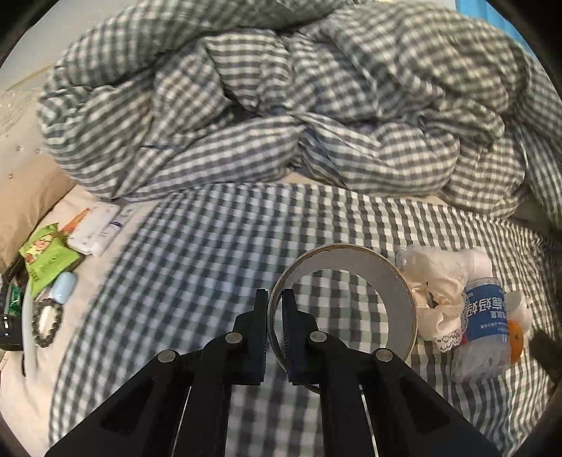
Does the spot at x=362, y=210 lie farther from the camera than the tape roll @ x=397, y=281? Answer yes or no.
yes

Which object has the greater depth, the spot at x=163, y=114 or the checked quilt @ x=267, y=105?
the checked quilt @ x=267, y=105

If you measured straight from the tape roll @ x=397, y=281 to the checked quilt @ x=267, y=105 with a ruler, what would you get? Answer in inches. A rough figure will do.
11 in

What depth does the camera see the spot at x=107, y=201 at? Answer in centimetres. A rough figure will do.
31 cm

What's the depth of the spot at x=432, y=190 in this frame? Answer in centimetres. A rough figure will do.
26 cm

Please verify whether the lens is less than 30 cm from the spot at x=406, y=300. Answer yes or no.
yes

